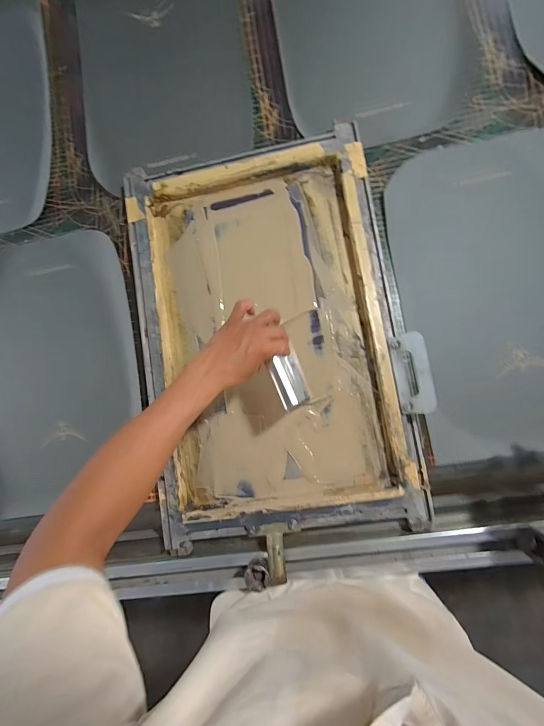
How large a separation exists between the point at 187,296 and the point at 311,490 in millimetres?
401

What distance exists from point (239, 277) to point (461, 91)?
492 millimetres

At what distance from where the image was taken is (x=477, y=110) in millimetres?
561

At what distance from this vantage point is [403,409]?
50.5 centimetres

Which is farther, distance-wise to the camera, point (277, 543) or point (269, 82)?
point (269, 82)

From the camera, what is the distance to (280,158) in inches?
22.61

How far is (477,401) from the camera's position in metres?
0.645

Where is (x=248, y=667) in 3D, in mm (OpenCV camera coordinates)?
(-18, 228, 248)

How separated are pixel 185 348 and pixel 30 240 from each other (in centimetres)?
39.0

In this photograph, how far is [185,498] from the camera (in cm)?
55.4

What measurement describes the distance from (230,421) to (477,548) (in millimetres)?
421

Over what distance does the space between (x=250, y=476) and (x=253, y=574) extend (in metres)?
0.140

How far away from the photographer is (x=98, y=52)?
2.117ft

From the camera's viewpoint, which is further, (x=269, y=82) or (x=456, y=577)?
(x=456, y=577)

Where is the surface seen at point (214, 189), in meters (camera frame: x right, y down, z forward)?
(-0.105, -0.315, 0.602)

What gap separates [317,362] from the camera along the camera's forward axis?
1.850 feet

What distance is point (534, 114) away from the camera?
0.546m

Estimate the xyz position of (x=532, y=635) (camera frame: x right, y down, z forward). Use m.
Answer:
(0.870, 0.908, 1.104)

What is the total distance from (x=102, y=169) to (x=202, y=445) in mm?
555

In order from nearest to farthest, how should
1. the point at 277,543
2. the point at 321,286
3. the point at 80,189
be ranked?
the point at 277,543
the point at 321,286
the point at 80,189

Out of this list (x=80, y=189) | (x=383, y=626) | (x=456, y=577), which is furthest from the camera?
(x=456, y=577)

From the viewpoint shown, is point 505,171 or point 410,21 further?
point 410,21

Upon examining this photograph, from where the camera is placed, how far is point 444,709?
0.682 feet
